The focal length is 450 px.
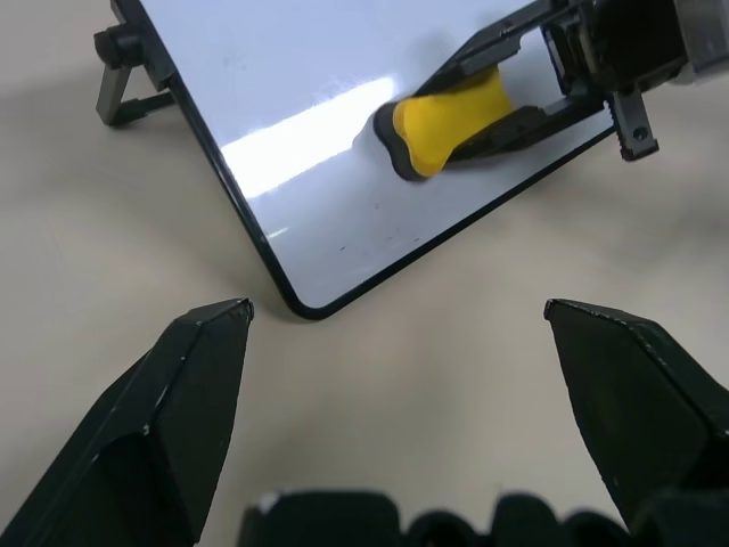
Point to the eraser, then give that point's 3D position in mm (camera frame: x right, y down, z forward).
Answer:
[443, 119], at (33, -66, 189)

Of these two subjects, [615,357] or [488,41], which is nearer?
[615,357]

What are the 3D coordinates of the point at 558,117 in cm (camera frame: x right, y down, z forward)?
(8.5, -6.9, 19.4)

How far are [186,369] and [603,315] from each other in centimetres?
7.3

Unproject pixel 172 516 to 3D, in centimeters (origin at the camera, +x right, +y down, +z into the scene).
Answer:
(-2.8, 3.6, 6.5)

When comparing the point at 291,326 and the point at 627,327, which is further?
the point at 291,326

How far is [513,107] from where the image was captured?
0.22 metres

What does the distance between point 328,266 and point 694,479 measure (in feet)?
0.44

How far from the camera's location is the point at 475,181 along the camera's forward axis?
0.21 meters

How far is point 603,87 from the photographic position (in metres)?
0.18

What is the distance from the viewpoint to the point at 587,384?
0.286ft

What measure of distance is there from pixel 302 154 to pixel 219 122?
0.03m

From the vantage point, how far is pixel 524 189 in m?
0.23

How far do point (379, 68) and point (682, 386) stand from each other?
0.17m

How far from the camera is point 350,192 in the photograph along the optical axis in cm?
18.1

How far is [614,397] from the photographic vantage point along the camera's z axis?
7.8 cm

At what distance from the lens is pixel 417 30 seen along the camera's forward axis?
0.651 feet

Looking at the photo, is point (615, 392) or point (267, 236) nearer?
point (615, 392)
